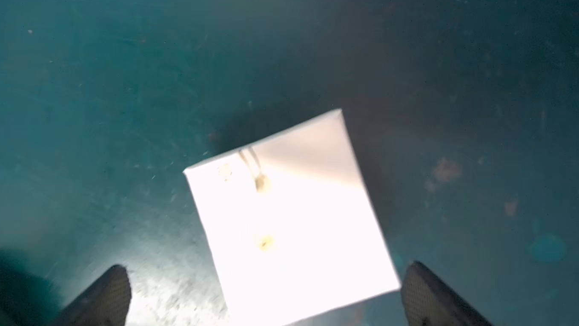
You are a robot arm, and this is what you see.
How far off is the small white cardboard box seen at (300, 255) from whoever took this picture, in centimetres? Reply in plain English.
The depth of the small white cardboard box seen at (300, 255) is 14.8 centimetres.
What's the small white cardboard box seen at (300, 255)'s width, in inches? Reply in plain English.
The physical width of the small white cardboard box seen at (300, 255) comes out to 3.4 inches.
